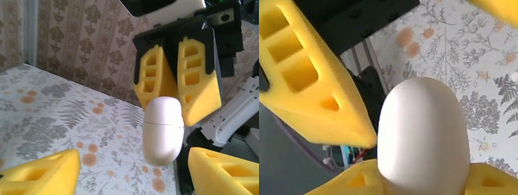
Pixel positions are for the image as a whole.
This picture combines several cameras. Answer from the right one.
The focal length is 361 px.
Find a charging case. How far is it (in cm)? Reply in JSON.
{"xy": [421, 140], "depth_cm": 7.8}
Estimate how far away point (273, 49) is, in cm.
12.8
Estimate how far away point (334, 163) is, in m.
0.608
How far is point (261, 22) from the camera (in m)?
0.134
